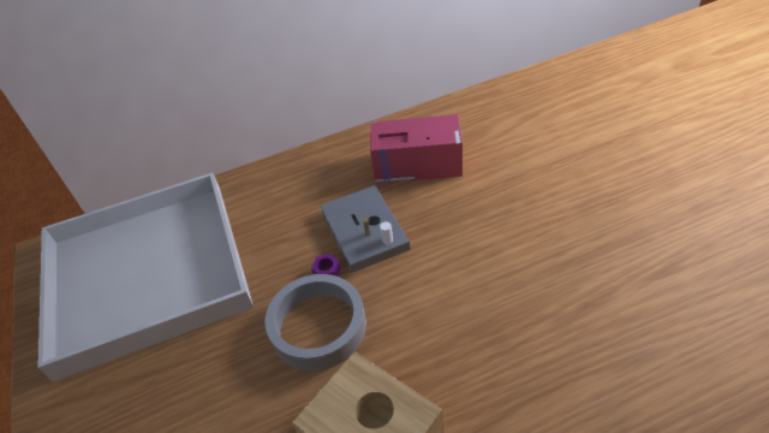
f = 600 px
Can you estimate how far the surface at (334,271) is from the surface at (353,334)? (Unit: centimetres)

around 9 centimetres

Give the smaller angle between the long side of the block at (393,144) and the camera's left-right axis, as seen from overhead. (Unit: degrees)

around 1 deg

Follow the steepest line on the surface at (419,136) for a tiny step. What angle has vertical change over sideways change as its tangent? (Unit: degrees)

around 0 deg

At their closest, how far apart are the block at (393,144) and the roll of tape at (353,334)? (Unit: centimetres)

around 16 centimetres

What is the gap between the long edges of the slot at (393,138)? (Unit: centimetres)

around 2 centimetres

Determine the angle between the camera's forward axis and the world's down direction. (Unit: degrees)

around 44 deg

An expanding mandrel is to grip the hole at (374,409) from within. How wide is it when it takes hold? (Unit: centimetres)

around 3 centimetres

